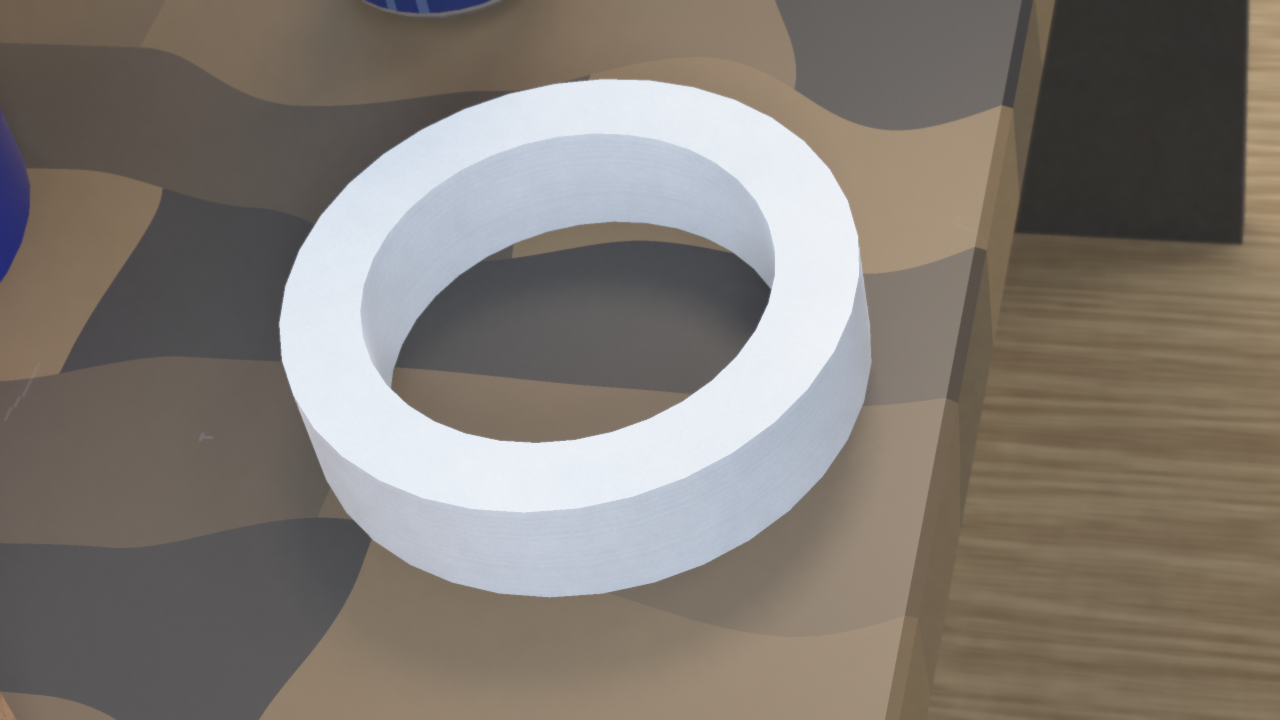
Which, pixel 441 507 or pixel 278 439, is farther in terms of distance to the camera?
pixel 278 439

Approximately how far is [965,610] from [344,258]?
32.16 inches

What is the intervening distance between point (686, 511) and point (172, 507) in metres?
0.102

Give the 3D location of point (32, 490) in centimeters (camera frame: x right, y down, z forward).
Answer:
(-11.4, 2.4, 49.3)

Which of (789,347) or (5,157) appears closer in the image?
(789,347)

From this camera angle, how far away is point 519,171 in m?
0.504

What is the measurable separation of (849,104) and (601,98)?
0.055 meters

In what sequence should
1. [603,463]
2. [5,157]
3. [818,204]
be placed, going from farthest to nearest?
[5,157], [818,204], [603,463]

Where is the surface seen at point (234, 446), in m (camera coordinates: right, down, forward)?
(-0.076, 0.016, 0.493)

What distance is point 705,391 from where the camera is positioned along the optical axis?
451mm

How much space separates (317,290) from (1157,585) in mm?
841

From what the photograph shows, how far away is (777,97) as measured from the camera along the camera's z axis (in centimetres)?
53.3

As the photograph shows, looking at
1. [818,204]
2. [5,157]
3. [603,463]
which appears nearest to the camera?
[603,463]

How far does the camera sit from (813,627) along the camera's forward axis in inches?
17.51

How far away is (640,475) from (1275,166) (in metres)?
1.050

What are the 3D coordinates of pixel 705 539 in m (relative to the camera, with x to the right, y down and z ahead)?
(0.011, 0.031, 0.453)

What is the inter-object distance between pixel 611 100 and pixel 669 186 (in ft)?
0.065

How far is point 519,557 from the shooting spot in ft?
1.477

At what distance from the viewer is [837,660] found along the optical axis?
43.9 cm

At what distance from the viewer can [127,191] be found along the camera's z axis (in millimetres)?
545

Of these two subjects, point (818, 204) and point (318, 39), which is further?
point (318, 39)

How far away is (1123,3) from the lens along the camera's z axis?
4.213 ft

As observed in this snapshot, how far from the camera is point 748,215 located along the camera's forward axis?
48.9cm
